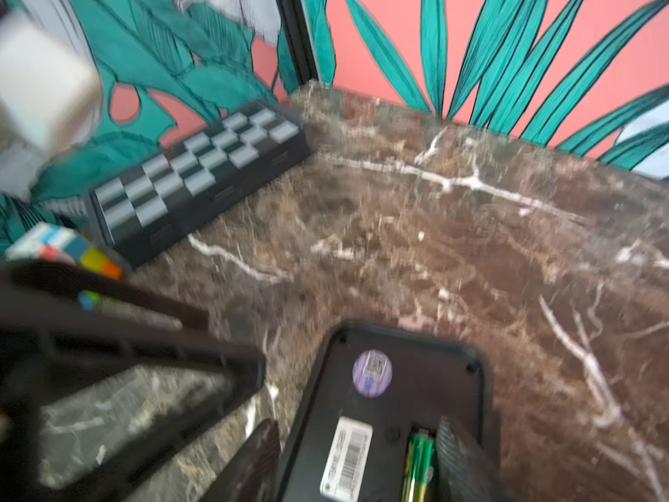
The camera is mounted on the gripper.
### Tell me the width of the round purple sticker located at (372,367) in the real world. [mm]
Something like 23 millimetres.

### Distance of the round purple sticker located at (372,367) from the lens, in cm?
Close to 17.0 centimetres.

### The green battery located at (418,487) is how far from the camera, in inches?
I'd say 5.3 inches.

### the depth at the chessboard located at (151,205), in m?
Its depth is about 0.301 metres.

